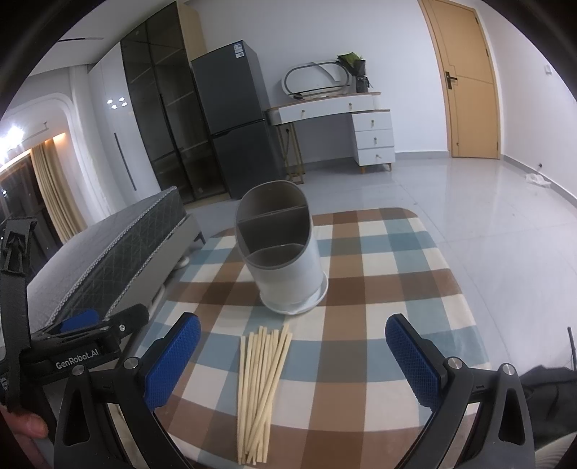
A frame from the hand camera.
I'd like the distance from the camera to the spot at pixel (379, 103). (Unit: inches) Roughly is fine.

55in

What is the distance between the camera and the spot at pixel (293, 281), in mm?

293mm

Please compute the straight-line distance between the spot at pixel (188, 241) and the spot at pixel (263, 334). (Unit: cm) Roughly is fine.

99cm

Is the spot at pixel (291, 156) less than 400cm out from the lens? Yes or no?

yes

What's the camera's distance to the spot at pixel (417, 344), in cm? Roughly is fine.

8cm

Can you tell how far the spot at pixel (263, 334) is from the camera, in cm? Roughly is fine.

31cm

